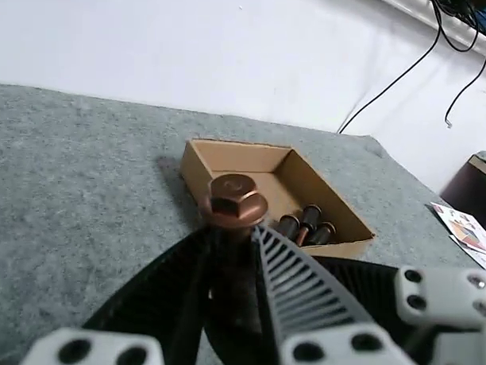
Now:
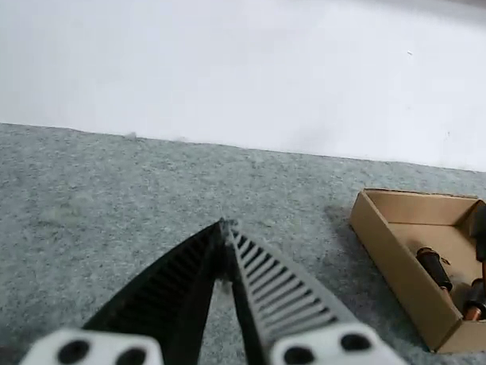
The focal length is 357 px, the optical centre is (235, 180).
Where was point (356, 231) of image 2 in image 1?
[185, 180]
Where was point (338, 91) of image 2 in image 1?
[172, 38]
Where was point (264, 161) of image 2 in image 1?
[92, 109]
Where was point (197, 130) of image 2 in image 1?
[4, 68]
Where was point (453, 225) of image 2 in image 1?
[271, 172]
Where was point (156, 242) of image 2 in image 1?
out of view
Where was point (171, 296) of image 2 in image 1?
on the gripper
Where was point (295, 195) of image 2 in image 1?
[124, 145]
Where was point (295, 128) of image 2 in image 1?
[128, 74]
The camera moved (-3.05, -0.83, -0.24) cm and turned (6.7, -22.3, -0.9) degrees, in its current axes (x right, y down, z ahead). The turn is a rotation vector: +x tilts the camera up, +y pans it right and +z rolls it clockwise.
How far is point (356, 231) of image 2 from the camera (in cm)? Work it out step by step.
Match in image 1: (185, 180)
Lens distortion: small
Corrected for the turn = (185, 180) rotated by (-6.7, 22.3, 0.9) degrees = (326, 223)
Shift in x = 326 - 356 = -30 px
Pixels from centre = 326 - 235 = 91 px
Depth = (focal length × move right - pixels from centre × move ahead) / shift = (357 × (-3.05) - 91 × (-0.24)) / (-30) = (-1088.85 - (-21.84)) / (-30) = -1067.01 / (-30) = 35.6 cm
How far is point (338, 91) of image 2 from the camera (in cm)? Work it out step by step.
Match in image 1: (172, 38)
Lens distortion: small
Corrected for the turn = (172, 38) rotated by (-6.7, 22.3, 0.9) degrees = (315, 84)
Shift in x = 315 - 338 = -23 px
Pixels from centre = 315 - 235 = 80 px
Depth = (focal length × move right - pixels from centre × move ahead) / shift = (357 × (-3.05) - 80 × (-0.24)) / (-23) = (-1088.85 - (-19.2)) / (-23) = -1069.65 / (-23) = 46.5 cm
